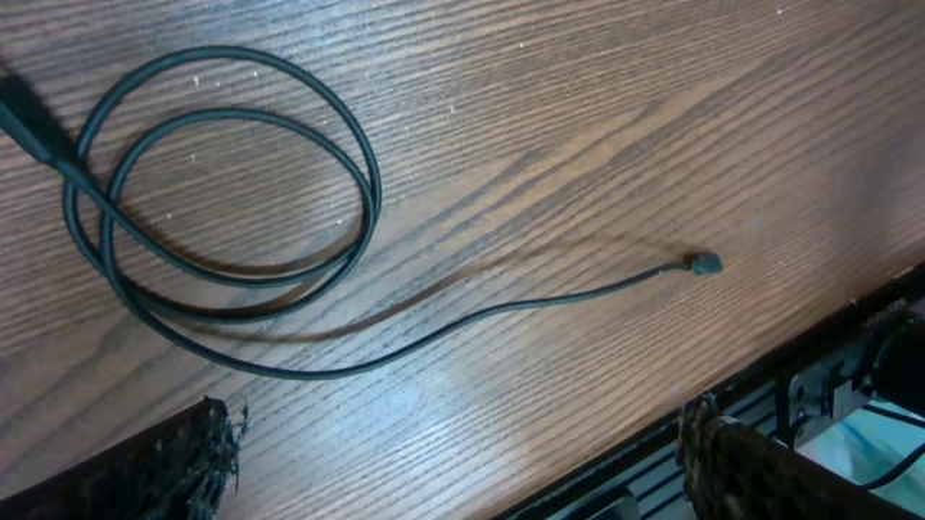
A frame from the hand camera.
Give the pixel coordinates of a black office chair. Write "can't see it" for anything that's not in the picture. can't see it
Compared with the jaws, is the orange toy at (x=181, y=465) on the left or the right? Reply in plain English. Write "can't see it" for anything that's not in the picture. can't see it
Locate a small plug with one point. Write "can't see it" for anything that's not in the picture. (x=704, y=263)
